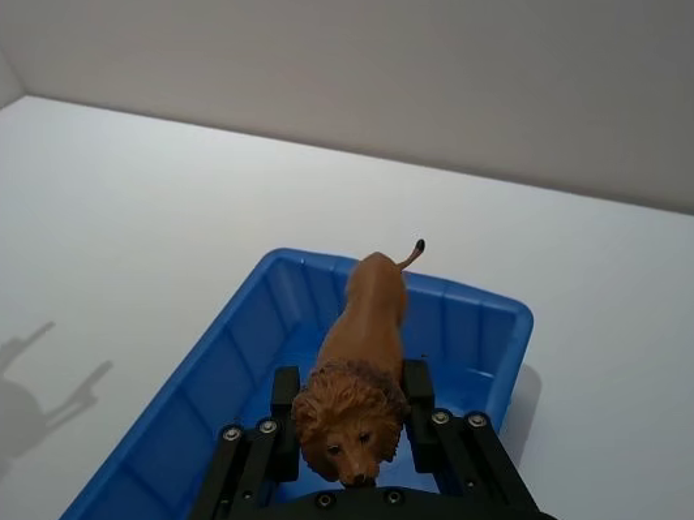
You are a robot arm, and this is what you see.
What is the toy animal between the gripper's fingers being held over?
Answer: A blue plastic bin
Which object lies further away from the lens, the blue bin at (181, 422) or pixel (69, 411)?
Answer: Pixel (69, 411)
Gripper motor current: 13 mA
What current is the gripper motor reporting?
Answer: The gripper motor is reporting a current of 13 mA.
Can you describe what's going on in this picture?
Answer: A black gripper is holding a brown toy lion with a shaggy mane over a blue plastic bin. The bin sits on a plain white surface with a pale wall behind it, and a shadow falls on the surface at the left.
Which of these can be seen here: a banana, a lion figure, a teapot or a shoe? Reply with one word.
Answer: Lion
